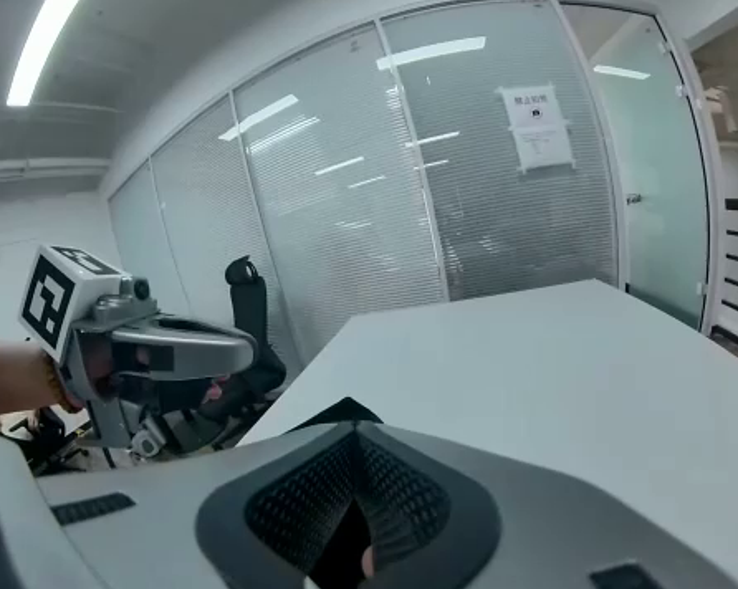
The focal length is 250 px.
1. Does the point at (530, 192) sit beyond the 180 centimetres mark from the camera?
no
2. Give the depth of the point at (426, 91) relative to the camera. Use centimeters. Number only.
115.8
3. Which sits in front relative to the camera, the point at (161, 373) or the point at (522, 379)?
point at (161, 373)
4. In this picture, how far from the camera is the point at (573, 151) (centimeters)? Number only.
104.0
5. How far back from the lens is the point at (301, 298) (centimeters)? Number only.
168.4
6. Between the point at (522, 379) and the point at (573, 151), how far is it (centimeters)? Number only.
138.4
